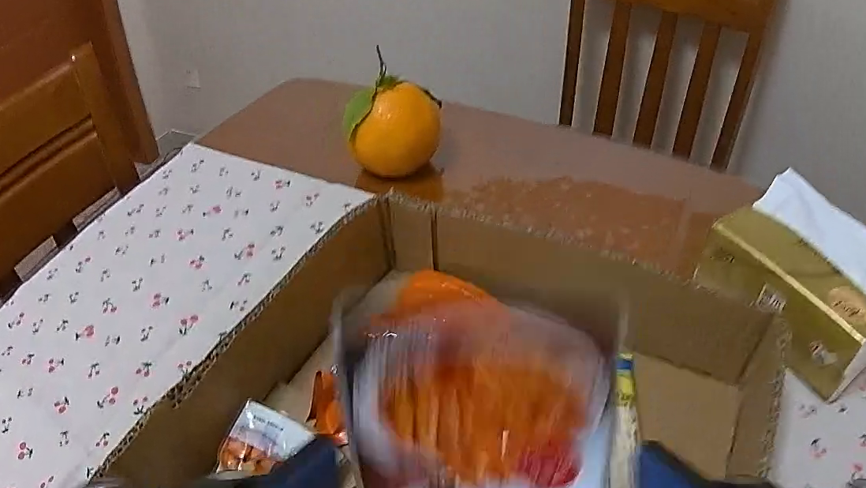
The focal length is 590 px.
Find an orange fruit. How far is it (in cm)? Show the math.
Location: (393, 118)
Edge pixels: (360, 163), (420, 87)
Span in pixels = √((420 − 360)² + (163 − 87)²) = 97 px
Physical span ≈ 8.1 cm
Depth = focal length × physical span ÷ span in pixels = 590 × 8.1 ÷ 97 = 49.3 cm
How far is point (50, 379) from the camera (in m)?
0.332
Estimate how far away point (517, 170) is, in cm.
50.7
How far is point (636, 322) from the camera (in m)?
0.336
